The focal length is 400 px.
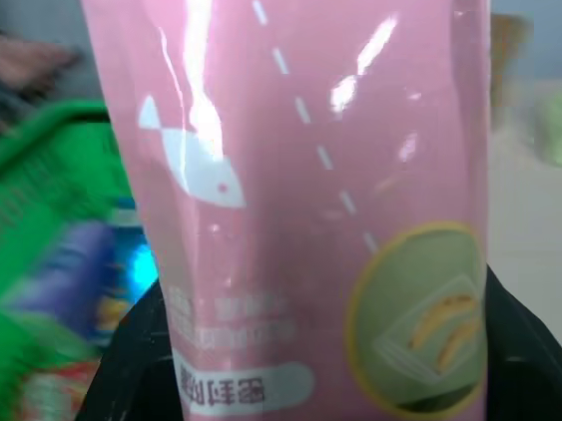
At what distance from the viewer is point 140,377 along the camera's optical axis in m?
0.058

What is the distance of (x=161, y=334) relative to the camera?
6.4 cm

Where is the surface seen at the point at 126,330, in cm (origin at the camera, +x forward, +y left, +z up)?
(6.6, 2.6, -2.1)

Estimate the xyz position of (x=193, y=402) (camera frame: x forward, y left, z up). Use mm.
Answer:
(57, 13, -29)

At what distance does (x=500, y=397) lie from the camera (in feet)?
0.209

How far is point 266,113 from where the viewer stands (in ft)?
0.192

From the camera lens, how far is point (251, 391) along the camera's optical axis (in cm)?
5.7

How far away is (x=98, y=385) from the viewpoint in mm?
58

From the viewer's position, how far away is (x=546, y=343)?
0.212 ft

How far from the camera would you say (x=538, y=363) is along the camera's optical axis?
61mm

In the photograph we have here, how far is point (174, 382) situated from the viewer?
61 millimetres
